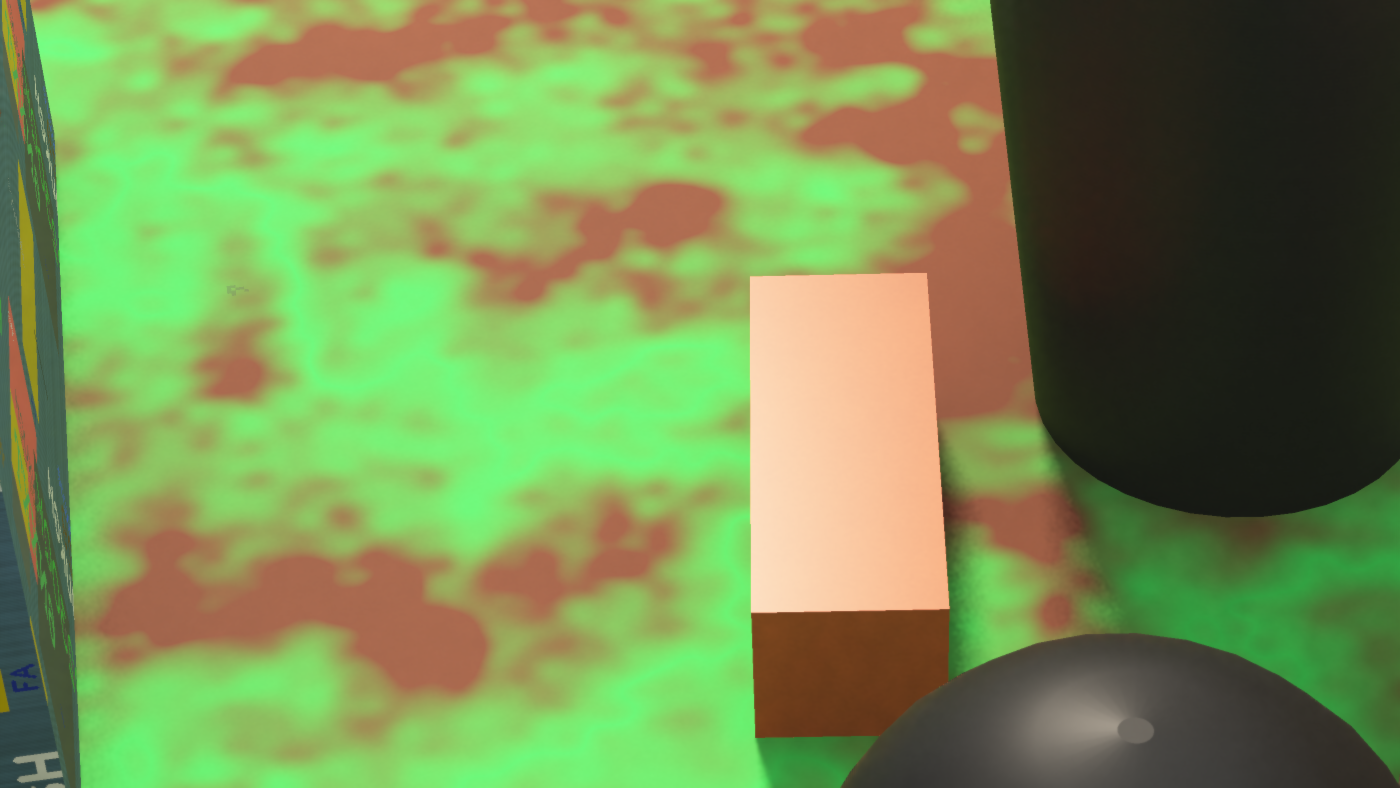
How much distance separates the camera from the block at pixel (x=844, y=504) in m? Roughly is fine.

0.43

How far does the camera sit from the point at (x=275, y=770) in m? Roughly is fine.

0.42

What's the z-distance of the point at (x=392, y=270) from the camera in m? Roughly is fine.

0.50

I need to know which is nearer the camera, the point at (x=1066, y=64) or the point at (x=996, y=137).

point at (x=1066, y=64)

